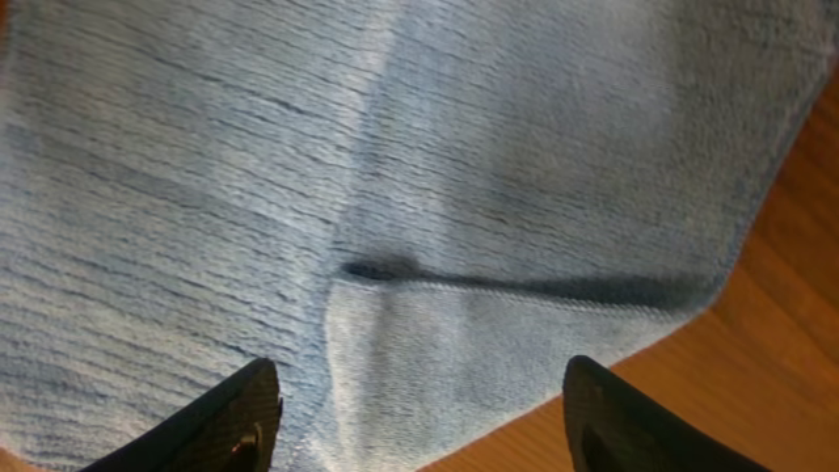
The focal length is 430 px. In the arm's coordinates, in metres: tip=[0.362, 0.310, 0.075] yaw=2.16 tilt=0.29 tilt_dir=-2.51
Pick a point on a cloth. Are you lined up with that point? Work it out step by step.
Cloth: at (414, 197)
Where the gripper would land: (418, 289)
Error right in the image ≈ -0.002 m
Error up in the image ≈ 0.039 m
Image right, in the arm's axes = (cos(yaw), sin(yaw)) = (cos(2.16), sin(2.16)) = (-0.556, 0.831)
Image up, in the arm's axes = (-sin(yaw), cos(yaw)) = (-0.831, -0.556)
Move = error right × image right + error up × image up = -0.002 × (-0.556, 0.831) + 0.039 × (-0.831, -0.556) = (-0.031, -0.023) m
New position = tip + move = (0.362, 0.310) + (-0.031, -0.023) = (0.331, 0.287) m
Length of the move = √((-0.031)² + (-0.023)²) = 0.039 m
Lined up (within 0.02 m)? 0.039 ≥ 0.02, so no
